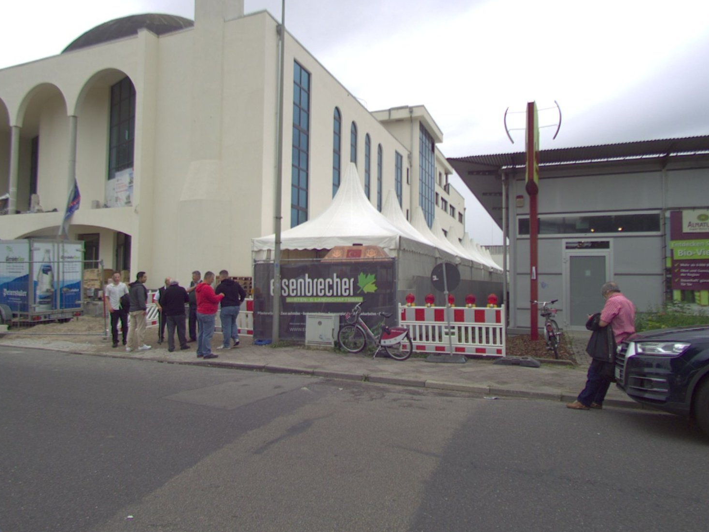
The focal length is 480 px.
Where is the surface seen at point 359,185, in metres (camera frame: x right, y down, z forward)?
(0.19, -2.83, 17.27)

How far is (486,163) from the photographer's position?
13923mm

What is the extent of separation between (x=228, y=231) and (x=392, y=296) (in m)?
10.1

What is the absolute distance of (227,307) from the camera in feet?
34.8

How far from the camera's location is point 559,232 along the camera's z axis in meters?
13.9

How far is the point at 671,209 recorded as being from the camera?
12.9m

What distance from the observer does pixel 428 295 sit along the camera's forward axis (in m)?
16.1

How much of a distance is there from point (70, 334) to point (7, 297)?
8.12ft

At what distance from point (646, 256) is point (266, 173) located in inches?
507

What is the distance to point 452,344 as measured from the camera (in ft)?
39.6

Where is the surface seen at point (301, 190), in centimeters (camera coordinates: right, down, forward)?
(-239, -328, 2150)

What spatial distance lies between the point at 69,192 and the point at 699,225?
78.1 ft

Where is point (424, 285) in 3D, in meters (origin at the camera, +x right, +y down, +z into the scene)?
(2.24, 0.59, 15.55)

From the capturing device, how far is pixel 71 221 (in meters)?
21.4

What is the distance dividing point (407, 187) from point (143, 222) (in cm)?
2313

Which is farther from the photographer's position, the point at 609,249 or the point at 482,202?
the point at 482,202

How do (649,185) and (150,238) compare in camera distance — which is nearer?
(649,185)

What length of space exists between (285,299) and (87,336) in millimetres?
6243

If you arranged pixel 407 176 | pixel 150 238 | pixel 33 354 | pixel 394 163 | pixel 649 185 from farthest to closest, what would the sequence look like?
pixel 407 176
pixel 394 163
pixel 150 238
pixel 649 185
pixel 33 354

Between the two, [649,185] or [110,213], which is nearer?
[649,185]

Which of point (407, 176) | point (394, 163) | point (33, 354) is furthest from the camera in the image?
point (407, 176)

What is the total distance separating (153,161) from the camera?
66.6 feet

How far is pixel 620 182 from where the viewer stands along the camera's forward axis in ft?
44.0
